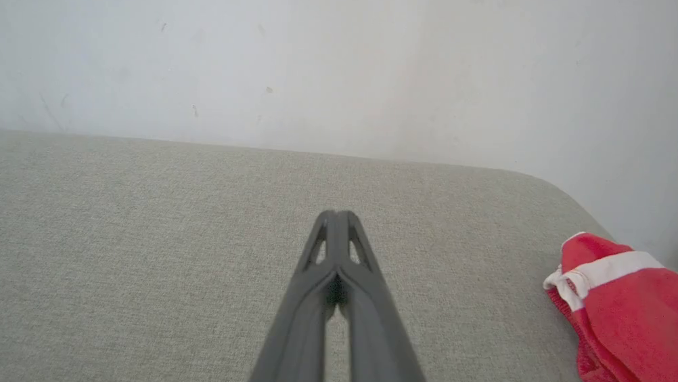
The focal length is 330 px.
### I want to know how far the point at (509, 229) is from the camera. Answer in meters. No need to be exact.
About 0.34 meters.

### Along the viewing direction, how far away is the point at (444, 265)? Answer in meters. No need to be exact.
About 0.28 meters.

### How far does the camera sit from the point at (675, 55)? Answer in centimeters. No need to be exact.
About 47 centimeters.

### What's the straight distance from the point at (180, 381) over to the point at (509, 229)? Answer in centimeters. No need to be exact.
About 31 centimeters.

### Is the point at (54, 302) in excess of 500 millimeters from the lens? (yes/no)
No.

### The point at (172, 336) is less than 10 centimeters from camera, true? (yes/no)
No.

